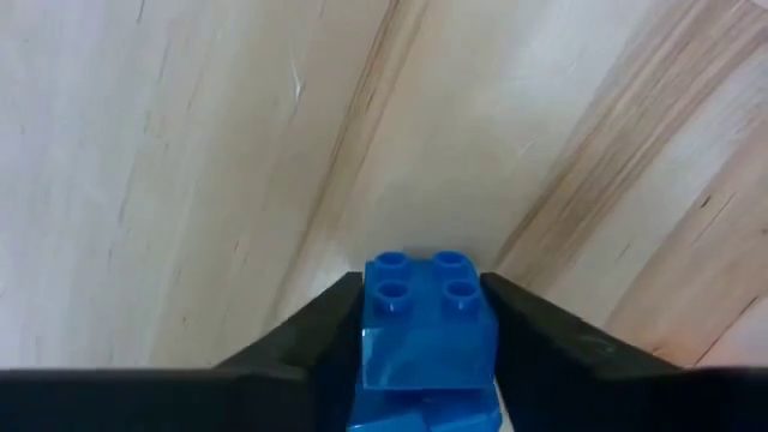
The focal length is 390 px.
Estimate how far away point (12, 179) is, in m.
0.104
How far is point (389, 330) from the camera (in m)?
0.085
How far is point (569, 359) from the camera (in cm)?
6.1
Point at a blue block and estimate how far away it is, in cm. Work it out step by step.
Position in the image: (430, 325)
Endpoints: (363, 320), (496, 320)
Apparent size = 496 − 363 = 133 px
Actual size ≈ 3.0 cm
Distance from the camera = focal length × actual size / apparent size = 390 × 3.0 / 133 = 8.8 cm
